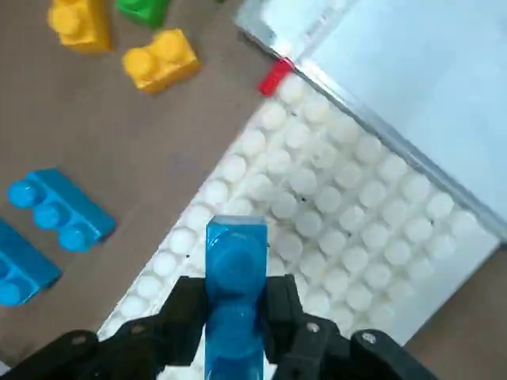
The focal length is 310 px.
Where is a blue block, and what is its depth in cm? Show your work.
Position in the image: (235, 266)
Opposite edges: (208, 297), (258, 298)
Span in pixels = sqrt((258 - 208)**2 + (298 - 297)**2) = 50 px
Real span ~ 2.1 cm
Distance = focal length * real span / span in pixels = 310 * 2.1 / 50 = 13.0 cm
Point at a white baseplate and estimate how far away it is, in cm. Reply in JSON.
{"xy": [341, 237], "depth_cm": 31.3}
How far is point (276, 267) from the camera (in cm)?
32.2
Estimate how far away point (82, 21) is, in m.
0.279
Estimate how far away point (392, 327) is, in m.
0.355
